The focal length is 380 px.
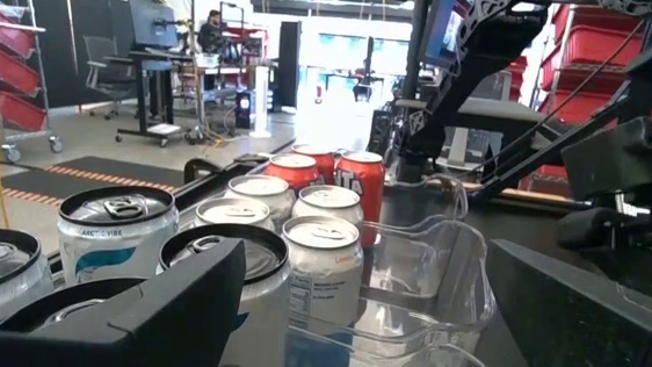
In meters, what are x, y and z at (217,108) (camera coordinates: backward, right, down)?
(-4.961, -1.408, -0.974)

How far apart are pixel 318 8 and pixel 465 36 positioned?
184.67 inches

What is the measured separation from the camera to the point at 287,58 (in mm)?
4778

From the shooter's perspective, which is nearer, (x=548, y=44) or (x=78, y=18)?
(x=548, y=44)

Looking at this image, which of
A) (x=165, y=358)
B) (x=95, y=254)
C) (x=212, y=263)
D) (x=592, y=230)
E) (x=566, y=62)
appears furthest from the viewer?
(x=566, y=62)

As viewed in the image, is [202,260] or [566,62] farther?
[566,62]

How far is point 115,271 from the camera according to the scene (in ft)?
0.615

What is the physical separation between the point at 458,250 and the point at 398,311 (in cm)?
9.1

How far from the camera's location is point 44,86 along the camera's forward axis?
3.466m

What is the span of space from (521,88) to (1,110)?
4292 mm

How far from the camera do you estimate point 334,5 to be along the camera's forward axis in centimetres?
468.3

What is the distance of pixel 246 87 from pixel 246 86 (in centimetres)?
1.6

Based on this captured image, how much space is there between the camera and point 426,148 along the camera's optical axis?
0.725 m

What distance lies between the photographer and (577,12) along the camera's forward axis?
210.3 cm

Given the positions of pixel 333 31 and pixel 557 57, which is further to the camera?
pixel 333 31

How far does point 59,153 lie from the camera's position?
3.594 meters

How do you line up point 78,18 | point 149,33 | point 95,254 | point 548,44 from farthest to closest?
point 78,18
point 149,33
point 548,44
point 95,254

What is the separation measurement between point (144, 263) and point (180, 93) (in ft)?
15.880

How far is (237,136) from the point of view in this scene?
4603 millimetres

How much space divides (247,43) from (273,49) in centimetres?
32.0

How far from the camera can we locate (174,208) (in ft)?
0.711

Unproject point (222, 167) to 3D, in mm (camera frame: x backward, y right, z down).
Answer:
(-772, -210, -32)

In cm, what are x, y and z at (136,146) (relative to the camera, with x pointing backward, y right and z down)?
(-397.6, -197.3, -38.0)
